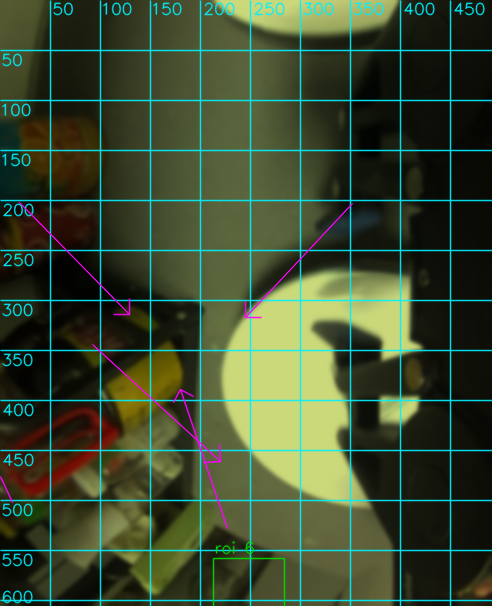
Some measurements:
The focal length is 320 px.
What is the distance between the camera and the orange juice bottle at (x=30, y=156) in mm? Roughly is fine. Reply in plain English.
The estimated depth of the orange juice bottle at (x=30, y=156) from the camera is 188 millimetres.
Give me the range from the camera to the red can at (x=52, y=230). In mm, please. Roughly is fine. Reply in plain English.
In this image, the depth of the red can at (x=52, y=230) is roughly 253 millimetres.
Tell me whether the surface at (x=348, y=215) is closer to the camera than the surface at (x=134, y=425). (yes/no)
yes
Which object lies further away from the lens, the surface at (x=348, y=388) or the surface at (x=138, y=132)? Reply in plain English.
Given the surface at (x=348, y=388) and the surface at (x=138, y=132), the farther one from the lens is the surface at (x=138, y=132).
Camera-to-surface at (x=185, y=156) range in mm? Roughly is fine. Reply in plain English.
The surface at (x=185, y=156) is at a depth of 224 millimetres.
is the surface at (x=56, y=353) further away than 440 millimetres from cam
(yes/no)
no
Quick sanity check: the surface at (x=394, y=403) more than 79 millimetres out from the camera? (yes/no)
yes
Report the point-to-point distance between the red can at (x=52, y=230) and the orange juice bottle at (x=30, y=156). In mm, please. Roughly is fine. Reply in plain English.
The Euclidean distance from the red can at (x=52, y=230) to the orange juice bottle at (x=30, y=156) measures 81 millimetres.
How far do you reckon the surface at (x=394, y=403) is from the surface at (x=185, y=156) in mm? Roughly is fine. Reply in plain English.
The surface at (x=394, y=403) and the surface at (x=185, y=156) are 235 millimetres apart.
